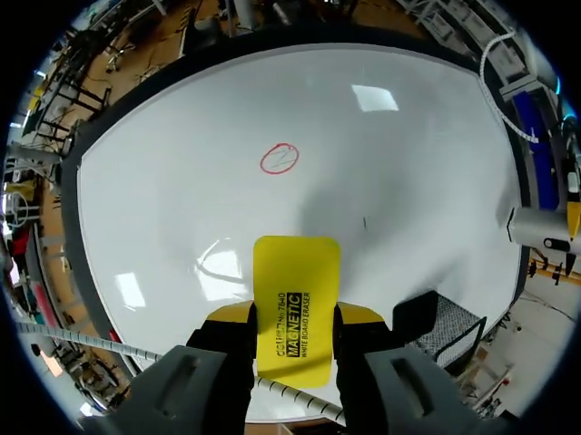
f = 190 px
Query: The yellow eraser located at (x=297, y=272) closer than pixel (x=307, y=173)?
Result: yes
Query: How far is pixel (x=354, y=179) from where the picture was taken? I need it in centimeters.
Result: 18.3 centimeters
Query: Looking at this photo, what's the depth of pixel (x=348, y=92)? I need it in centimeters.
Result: 17.6 centimeters
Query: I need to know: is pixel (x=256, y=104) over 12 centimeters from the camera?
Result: yes
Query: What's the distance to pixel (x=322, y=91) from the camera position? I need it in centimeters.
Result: 17.6 centimeters
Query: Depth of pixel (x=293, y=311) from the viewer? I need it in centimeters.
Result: 9.2 centimeters
